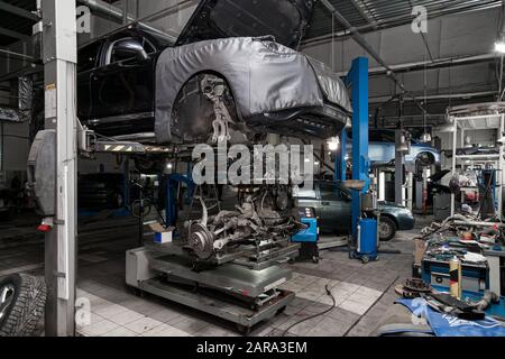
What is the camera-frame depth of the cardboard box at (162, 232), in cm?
348.1
